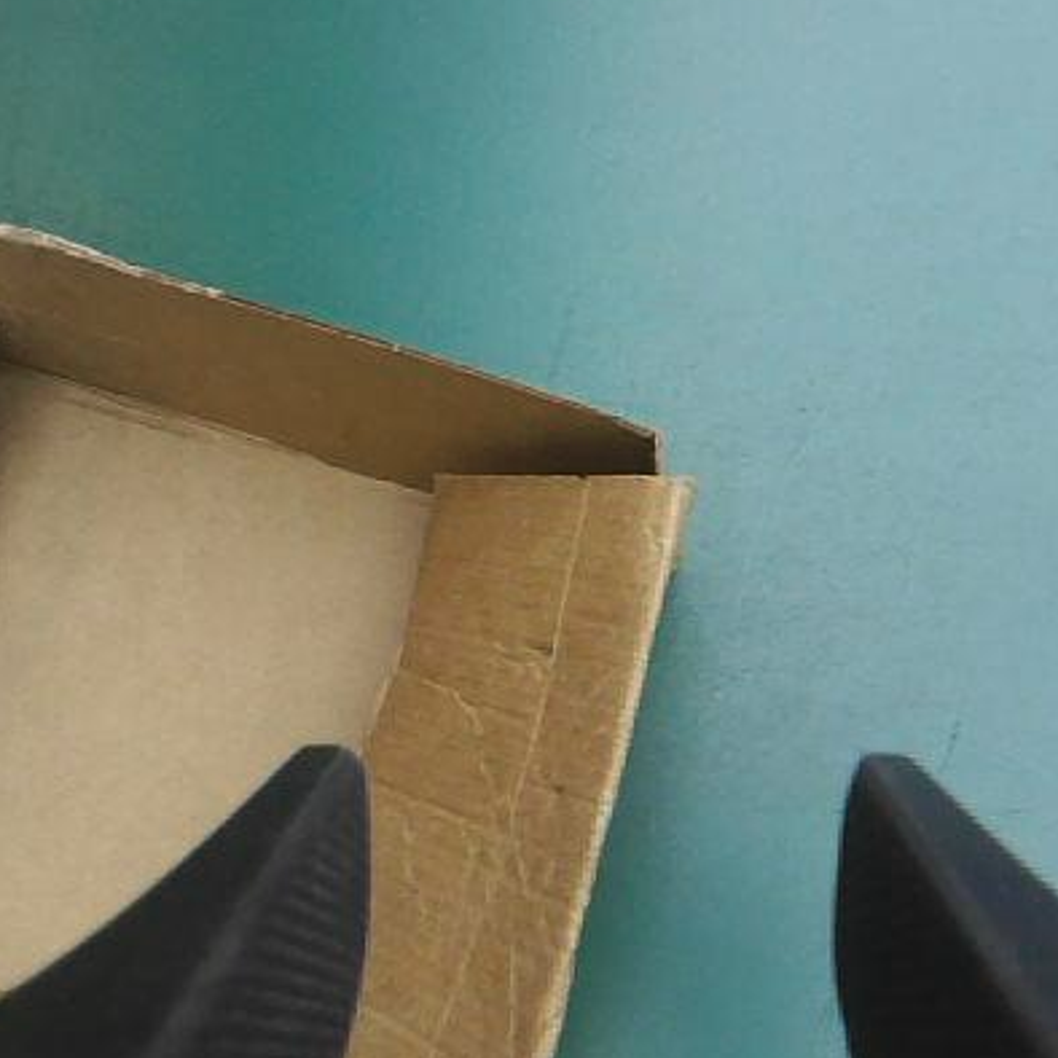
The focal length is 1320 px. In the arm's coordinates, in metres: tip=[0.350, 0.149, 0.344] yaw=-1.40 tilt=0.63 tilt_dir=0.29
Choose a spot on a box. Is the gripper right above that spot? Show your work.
Box: pixel (229, 530)
Where the gripper would land: (667, 848)
Offset right in the image ≈ -0.131 m
Offset up in the image ≈ 0.091 m
Image right, in the arm's axes = (cos(yaw), sin(yaw)) = (cos(-1.40), sin(-1.40)) = (0.170, -0.985)
Image up, in the arm's axes = (-sin(yaw), cos(yaw)) = (0.985, 0.170)
Move = offset right × image right + offset up × image up = -0.131 × (0.170, -0.985) + 0.091 × (0.985, 0.170) = (0.067, 0.145) m
New position = tip + move = (0.350, 0.149) + (0.067, 0.145) = (0.417, 0.294) m
Distance to move = √(0.067² + 0.145²) = 0.160 m
Lined up (within 0.02 m)? 0.160 ≥ 0.02, so no
